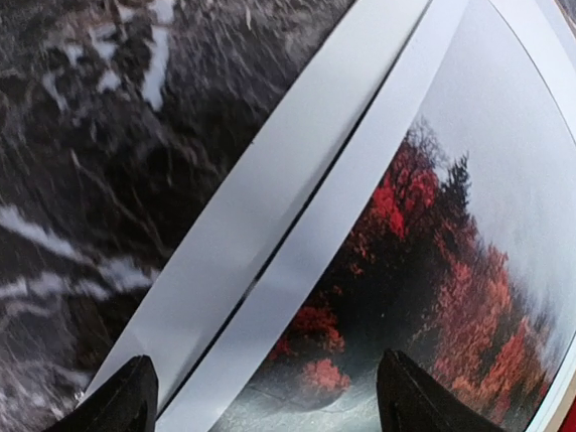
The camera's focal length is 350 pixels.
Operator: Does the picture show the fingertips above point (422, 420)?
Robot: yes
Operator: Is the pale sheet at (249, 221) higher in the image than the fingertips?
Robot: yes
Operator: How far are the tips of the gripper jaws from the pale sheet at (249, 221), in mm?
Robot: ~47 millimeters
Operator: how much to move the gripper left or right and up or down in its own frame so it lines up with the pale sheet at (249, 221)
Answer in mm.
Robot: left by 6 millimeters; up by 36 millimeters
